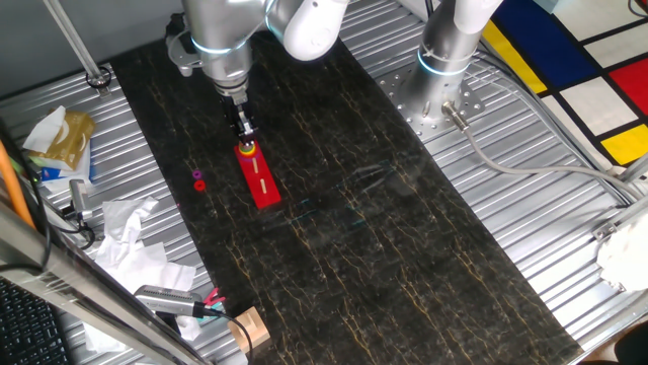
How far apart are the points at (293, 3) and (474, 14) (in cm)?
40.1
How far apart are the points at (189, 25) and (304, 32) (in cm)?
20.2
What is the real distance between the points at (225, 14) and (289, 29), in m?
0.109
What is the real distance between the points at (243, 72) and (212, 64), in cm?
6.1
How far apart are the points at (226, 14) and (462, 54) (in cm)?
53.8
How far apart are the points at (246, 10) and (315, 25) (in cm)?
12.0
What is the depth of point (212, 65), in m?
0.827
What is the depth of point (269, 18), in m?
0.751
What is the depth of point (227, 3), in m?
0.723
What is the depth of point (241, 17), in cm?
75.4
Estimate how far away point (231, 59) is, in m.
0.821
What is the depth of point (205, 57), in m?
0.818
